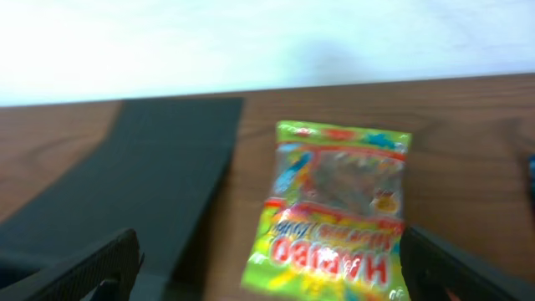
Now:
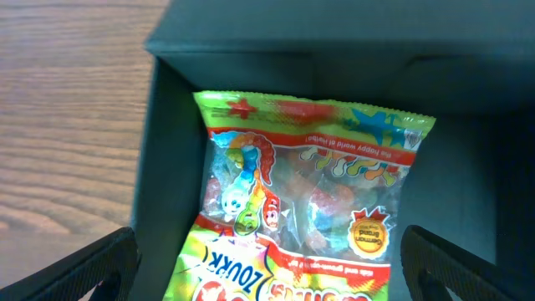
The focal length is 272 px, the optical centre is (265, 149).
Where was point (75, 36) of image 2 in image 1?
out of view
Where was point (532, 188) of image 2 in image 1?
out of view
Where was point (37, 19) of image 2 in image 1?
out of view
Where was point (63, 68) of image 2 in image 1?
out of view
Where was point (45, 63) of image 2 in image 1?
out of view
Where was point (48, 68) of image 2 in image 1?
out of view
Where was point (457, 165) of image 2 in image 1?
out of view
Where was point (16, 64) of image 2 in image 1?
out of view
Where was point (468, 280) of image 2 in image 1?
on the gripper
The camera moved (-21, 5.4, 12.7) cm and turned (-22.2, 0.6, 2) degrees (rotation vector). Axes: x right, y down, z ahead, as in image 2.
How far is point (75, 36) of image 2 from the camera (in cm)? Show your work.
Match in image 1: out of view, so can't triangulate
Estimated depth ≈ 23.6 cm
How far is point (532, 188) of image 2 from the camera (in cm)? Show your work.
Match in image 1: out of view, so can't triangulate
Estimated depth ≈ 14.9 cm
